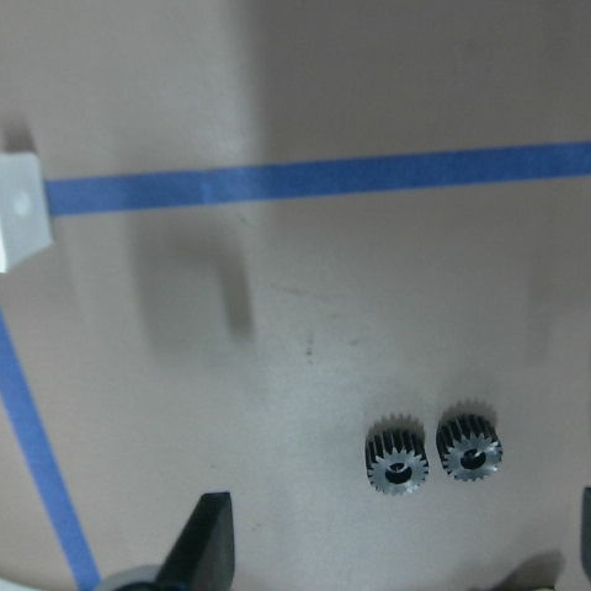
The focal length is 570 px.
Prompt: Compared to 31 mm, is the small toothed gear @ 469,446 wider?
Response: No

